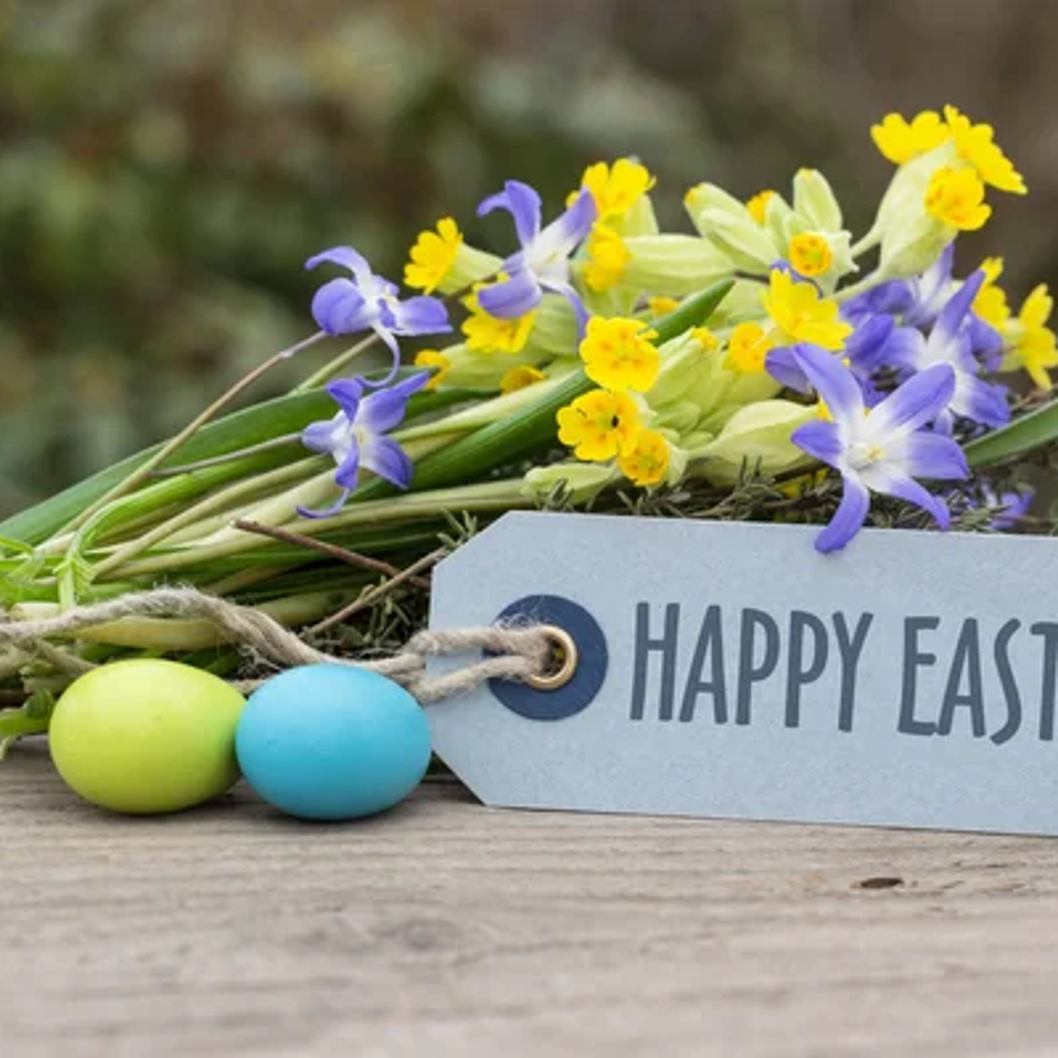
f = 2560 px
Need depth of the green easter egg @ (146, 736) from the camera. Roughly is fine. It's 37 cm away.
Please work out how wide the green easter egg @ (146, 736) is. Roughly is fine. The green easter egg @ (146, 736): about 3 cm.
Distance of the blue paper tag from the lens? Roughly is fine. Around 39 cm.
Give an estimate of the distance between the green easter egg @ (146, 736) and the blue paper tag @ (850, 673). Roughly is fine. Somewhere around 10 cm.
